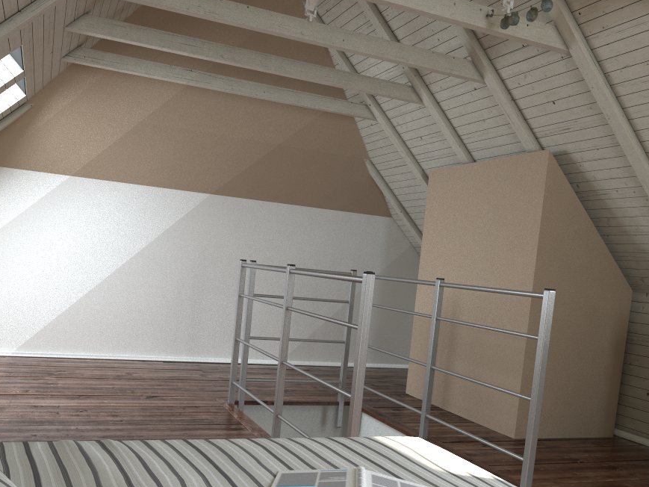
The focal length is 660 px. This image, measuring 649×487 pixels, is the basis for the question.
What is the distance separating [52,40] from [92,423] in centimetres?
192

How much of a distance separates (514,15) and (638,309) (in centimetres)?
205

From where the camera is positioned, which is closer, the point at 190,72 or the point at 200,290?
the point at 190,72

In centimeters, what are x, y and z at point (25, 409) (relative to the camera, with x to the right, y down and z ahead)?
(-146, 81, 309)

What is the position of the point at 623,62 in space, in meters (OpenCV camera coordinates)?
(1.26, -0.76, 2.92)

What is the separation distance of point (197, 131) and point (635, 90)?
2855 mm

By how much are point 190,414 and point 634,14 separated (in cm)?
268

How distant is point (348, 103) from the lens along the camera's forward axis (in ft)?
15.1

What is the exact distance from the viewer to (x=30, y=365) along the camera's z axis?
420 cm

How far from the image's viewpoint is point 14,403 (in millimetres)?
3180

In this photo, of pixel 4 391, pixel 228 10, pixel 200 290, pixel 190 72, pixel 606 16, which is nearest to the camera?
pixel 606 16

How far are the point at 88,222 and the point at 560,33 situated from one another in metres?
3.29

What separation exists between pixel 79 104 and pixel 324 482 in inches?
155

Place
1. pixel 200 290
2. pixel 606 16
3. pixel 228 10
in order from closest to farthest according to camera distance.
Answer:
1. pixel 606 16
2. pixel 228 10
3. pixel 200 290

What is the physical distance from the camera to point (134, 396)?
3.60 m

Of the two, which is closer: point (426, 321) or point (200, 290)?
point (426, 321)

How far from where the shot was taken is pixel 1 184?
449cm

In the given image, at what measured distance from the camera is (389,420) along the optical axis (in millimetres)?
3635

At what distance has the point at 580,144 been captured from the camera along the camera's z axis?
3431 mm

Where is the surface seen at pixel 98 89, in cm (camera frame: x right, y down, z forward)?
(-147, -99, 437)

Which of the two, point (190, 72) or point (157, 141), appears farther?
point (157, 141)

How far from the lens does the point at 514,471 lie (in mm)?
2857

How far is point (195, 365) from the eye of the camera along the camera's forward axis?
15.8ft
